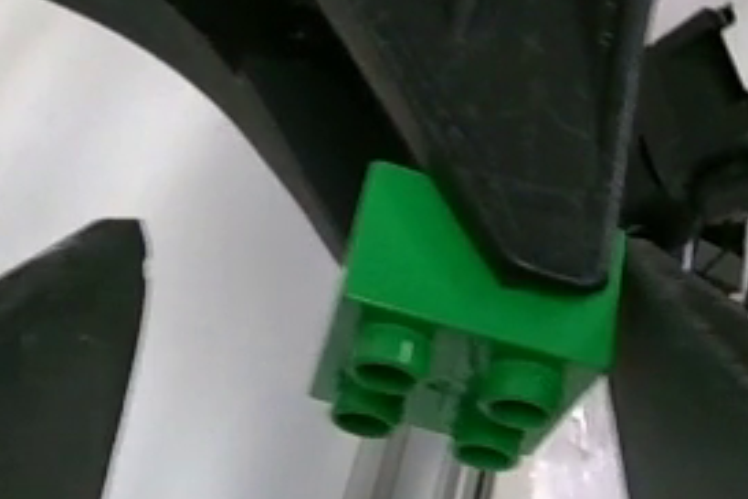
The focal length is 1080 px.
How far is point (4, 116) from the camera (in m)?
0.519
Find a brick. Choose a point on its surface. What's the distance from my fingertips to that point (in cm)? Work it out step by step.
Where the fingertips would meet: at (364, 256), depth ≈ 14.9 cm
Brick: at (464, 324), depth ≈ 12.0 cm
Ahead = object depth − fingertip depth = 12.0 − 14.9 = -2.9 cm
Right of the fingertips ≈ 1.2 cm
Down from the fingertips ≈ 0.4 cm
Total distance = √(ahead² + right² + down²) = √((-2.9)² + 1.2² + 0.4²) = 3.2 cm
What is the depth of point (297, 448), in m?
0.486
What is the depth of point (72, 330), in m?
0.122
